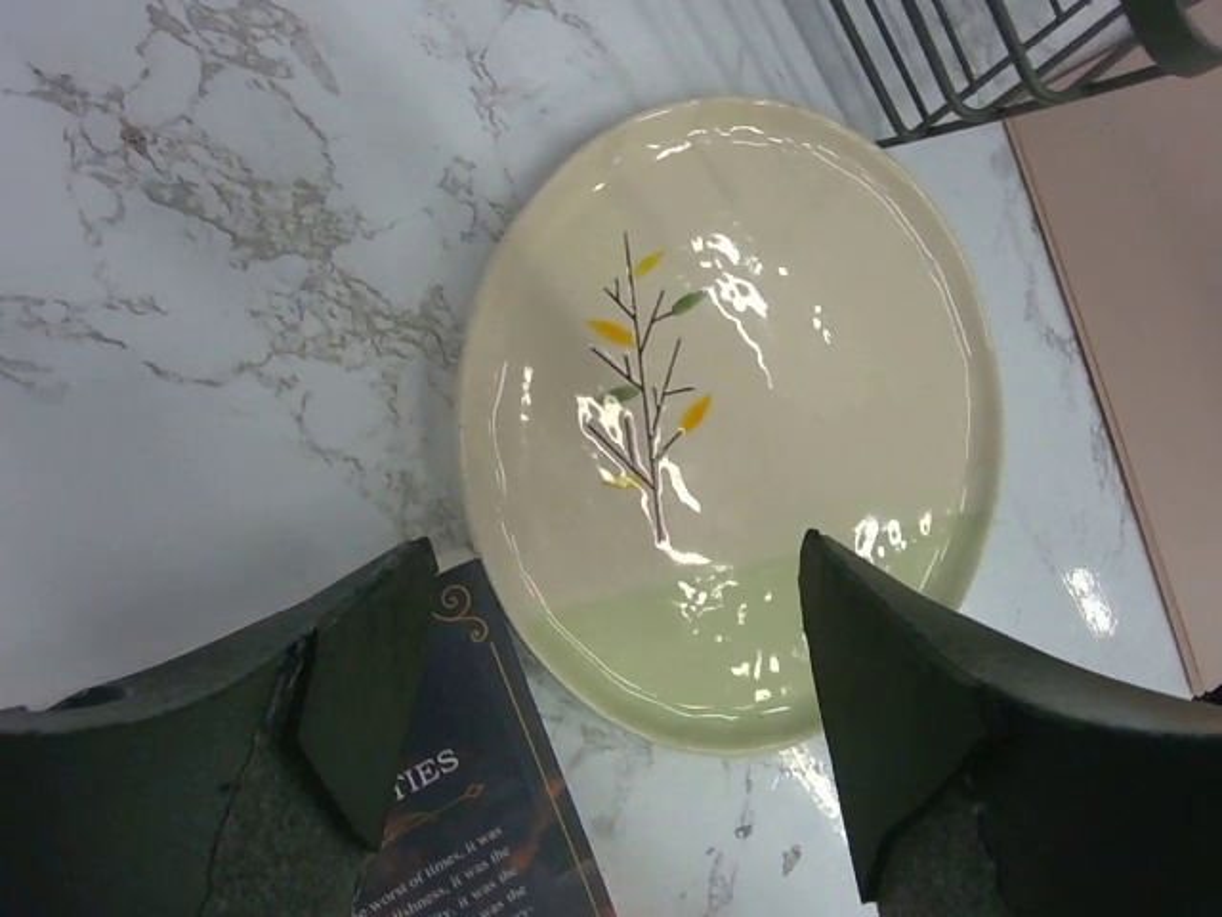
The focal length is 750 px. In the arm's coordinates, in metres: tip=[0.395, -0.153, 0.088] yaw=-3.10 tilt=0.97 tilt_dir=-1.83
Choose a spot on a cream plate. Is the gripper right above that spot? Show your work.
Cream plate: at (728, 354)
Spot straight below the gripper: (519, 532)
Error right in the picture: about 0.069 m
Error up in the picture: about 0.055 m
Picture right, in the arm's axes = (cos(yaw), sin(yaw)) = (cos(-3.10), sin(-3.10)) = (-0.999, -0.042)
Picture up, in the arm's axes = (-sin(yaw), cos(yaw)) = (0.042, -0.999)
Move = error right * picture right + error up * picture up = 0.069 * (-0.999, -0.042) + 0.055 * (0.042, -0.999) = (-0.067, -0.058) m
Goal = tip + move = (0.395, -0.153) + (-0.067, -0.058) = (0.328, -0.211) m
Distance to move = sqrt((-0.067)^2 + (-0.058)^2) = 0.089 m
Lined up (within 0.02 m)? 0.089 >= 0.02, so no
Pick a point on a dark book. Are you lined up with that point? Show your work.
Dark book: at (485, 839)
Spot straight below the gripper: (519, 532)
Error right in the picture: about -0.013 m
Error up in the picture: about -0.081 m
Picture right, in the arm's axes = (cos(yaw), sin(yaw)) = (cos(-3.10), sin(-3.10)) = (-0.999, -0.042)
Picture up, in the arm's axes = (-sin(yaw), cos(yaw)) = (0.042, -0.999)
Move = error right * picture right + error up * picture up = -0.013 * (-0.999, -0.042) + (-0.081) * (0.042, -0.999) = (0.010, 0.081) m
Goal = tip + move = (0.395, -0.153) + (0.010, 0.081) = (0.405, -0.072) m
Distance to move = sqrt(0.010^2 + 0.081^2) = 0.082 m
Lined up (within 0.02 m)? 0.082 >= 0.02, so no
